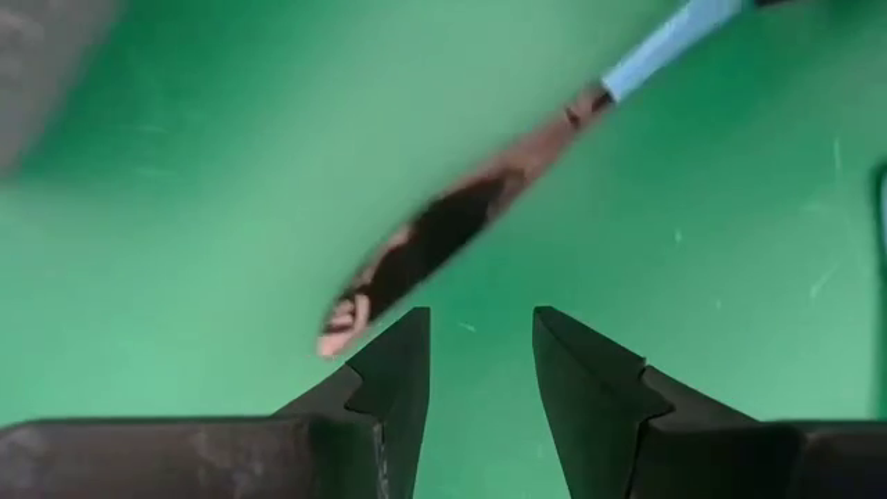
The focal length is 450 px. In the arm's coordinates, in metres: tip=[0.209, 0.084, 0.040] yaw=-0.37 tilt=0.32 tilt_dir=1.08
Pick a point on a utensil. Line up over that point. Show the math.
Utensil: at (458, 229)
Where the gripper would land: (473, 307)
Gap right in the picture ≈ -0.006 m
Gap up in the picture ≈ 0.026 m
Picture right, in the arm's axes = (cos(yaw), sin(yaw)) = (cos(-0.37), sin(-0.37)) = (0.932, -0.362)
Picture up, in the arm's axes = (-sin(yaw), cos(yaw)) = (0.362, 0.932)
Move = gap right × picture right + gap up × picture up = -0.006 × (0.932, -0.362) + 0.026 × (0.362, 0.932) = (0.004, 0.026) m
Goal = tip + move = (0.209, 0.084) + (0.004, 0.026) = (0.213, 0.110) m
Distance to move = √(0.004² + 0.026²) = 0.026 m
Lined up already (within 0.02 m)? 0.026 ≥ 0.02, so no
